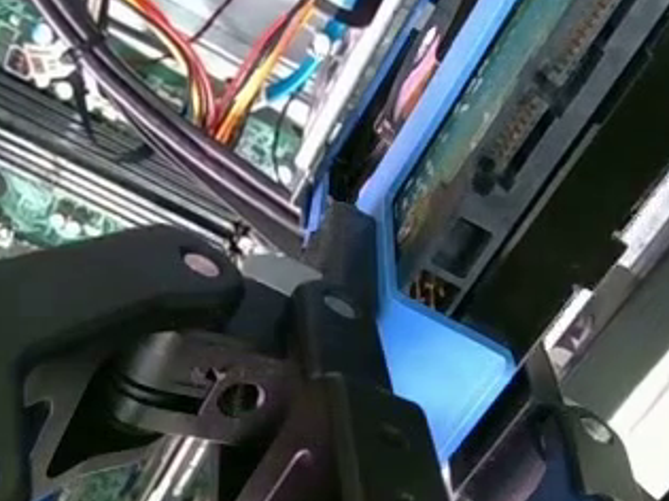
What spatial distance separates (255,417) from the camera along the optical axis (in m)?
0.108

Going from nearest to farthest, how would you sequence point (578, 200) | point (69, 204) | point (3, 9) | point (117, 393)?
point (117, 393)
point (578, 200)
point (3, 9)
point (69, 204)

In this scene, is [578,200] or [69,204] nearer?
[578,200]

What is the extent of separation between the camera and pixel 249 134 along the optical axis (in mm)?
354

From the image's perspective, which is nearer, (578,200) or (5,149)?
(578,200)

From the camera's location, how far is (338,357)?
10.5 cm

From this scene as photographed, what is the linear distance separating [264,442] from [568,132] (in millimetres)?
63

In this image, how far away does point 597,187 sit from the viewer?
4.95 inches

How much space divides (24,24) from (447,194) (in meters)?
0.256

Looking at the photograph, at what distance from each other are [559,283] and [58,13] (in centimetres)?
20.1

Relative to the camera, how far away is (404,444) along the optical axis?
0.289 feet

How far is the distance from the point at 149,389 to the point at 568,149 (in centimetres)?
6.9

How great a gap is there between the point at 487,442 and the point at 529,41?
61 millimetres

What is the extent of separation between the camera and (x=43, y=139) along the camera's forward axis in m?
0.352

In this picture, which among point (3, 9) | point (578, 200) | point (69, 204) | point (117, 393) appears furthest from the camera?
point (69, 204)

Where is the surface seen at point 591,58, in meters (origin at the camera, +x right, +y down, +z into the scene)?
(0.036, -0.027, 0.121)

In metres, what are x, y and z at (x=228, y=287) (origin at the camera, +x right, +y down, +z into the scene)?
(-0.014, 0.005, 0.110)

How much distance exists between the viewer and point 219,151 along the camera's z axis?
0.289m

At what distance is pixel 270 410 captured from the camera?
108 mm

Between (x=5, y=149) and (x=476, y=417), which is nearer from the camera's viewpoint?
(x=476, y=417)

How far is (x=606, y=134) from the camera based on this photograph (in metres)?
0.123

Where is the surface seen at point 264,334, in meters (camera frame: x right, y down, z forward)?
(-0.009, 0.011, 0.113)

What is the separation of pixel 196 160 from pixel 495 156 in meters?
0.177
